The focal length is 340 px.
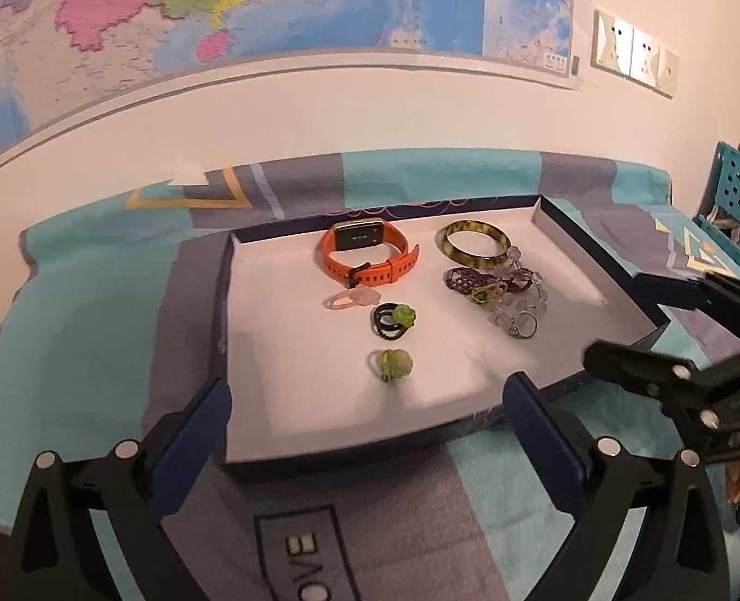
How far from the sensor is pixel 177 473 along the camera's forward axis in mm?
68

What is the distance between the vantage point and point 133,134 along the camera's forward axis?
0.255 metres

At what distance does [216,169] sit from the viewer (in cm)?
30.8

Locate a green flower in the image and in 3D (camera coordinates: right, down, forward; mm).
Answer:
[398, 316], at (17, 10, 205)

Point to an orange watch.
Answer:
(368,258)

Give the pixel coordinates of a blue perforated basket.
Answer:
[735,186]

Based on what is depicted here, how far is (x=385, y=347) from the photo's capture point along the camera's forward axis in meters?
0.204

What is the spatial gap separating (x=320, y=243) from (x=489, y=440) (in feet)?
0.636

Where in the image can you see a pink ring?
[346, 300]

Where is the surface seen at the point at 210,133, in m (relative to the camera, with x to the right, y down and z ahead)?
(-0.161, -0.167, 0.281)

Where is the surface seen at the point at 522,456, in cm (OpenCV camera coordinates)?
(8.1, 8.4, 15.2)

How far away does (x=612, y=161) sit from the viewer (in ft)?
1.283

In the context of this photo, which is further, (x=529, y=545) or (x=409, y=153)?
(x=409, y=153)

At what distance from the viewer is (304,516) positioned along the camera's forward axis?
132 mm

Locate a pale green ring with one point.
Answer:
[393, 364]

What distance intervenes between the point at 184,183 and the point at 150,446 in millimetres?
307

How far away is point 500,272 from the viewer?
0.242 m

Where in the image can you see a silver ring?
[516, 327]

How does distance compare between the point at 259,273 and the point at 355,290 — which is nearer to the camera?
the point at 355,290

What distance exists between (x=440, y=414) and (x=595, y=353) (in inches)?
3.42

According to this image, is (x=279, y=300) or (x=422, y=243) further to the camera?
(x=422, y=243)

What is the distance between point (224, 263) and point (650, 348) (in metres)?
0.328

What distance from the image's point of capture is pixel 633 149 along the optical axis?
0.392 metres
